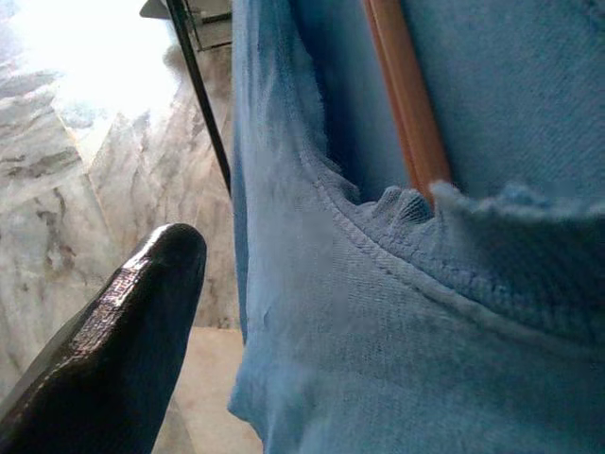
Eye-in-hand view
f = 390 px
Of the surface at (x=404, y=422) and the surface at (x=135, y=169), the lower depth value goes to the surface at (x=404, y=422).
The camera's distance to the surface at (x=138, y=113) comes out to 1046 mm.
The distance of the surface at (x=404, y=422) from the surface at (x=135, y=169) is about 995 mm.
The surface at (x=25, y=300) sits 790 mm from the camera.
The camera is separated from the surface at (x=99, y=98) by 1083 mm.
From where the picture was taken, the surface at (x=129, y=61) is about 1166 mm away.
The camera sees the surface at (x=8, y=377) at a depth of 713 mm.
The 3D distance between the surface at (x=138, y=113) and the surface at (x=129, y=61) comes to 242 mm.
